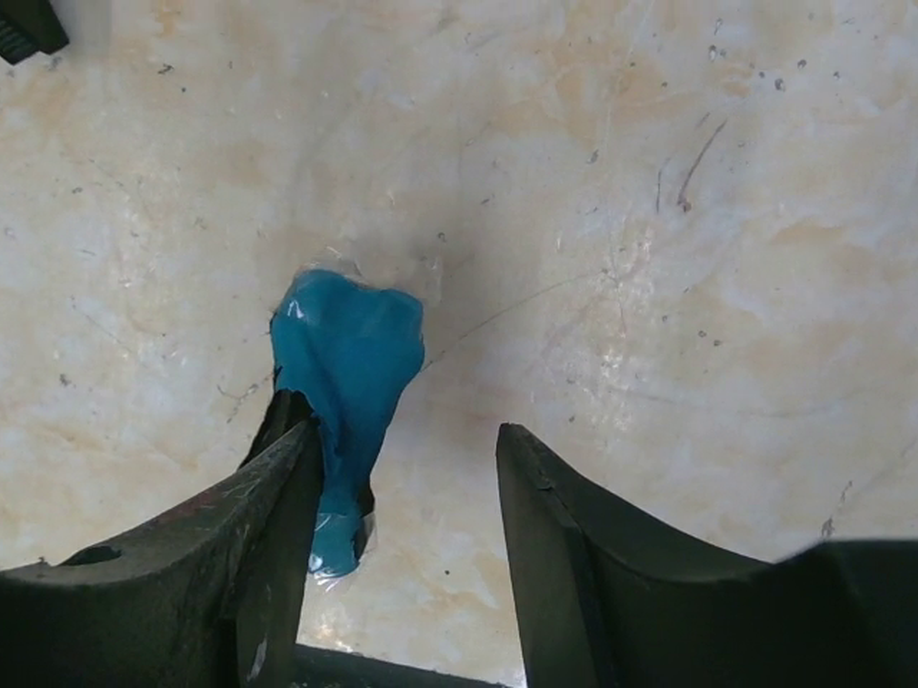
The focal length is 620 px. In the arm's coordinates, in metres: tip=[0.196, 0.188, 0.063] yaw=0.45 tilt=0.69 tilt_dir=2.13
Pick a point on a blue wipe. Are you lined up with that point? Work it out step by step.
Blue wipe: pixel (347, 350)
Going straight down, the gripper lands at: (429, 378)
Gap right in the picture ≈ -0.015 m
Gap up in the picture ≈ 0.020 m
Picture right, in the arm's axes = (cos(yaw), sin(yaw)) = (cos(0.45), sin(0.45)) = (0.900, 0.435)
Picture up, in the arm's axes = (-sin(yaw), cos(yaw)) = (-0.435, 0.900)
Move = gap right × picture right + gap up × picture up = -0.015 × (0.900, 0.435) + 0.020 × (-0.435, 0.900) = (-0.022, 0.011) m
Goal = tip + move = (0.196, 0.188) + (-0.022, 0.011) = (0.174, 0.199) m
Distance to move = √((-0.022)² + 0.011²) = 0.025 m
Lined up (within 0.02 m)? 0.025 ≥ 0.02, so no
